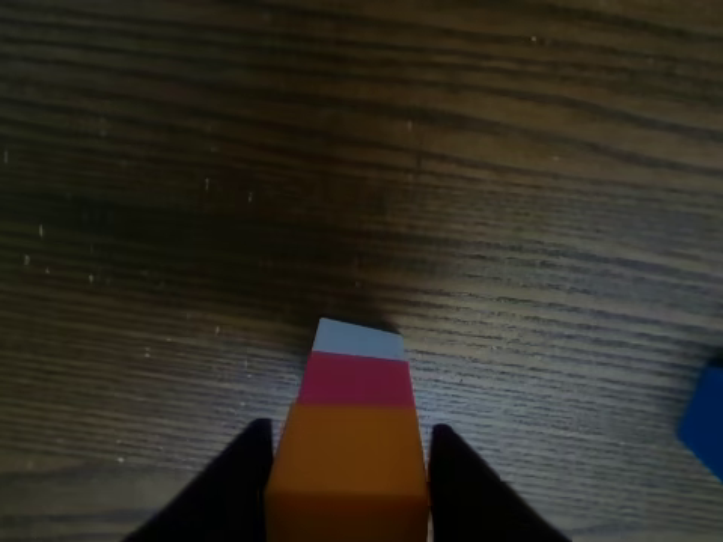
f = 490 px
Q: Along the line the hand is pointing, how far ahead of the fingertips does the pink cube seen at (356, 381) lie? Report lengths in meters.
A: approximately 0.016 meters
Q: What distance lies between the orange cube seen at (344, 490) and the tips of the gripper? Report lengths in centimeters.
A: approximately 2.1 centimeters
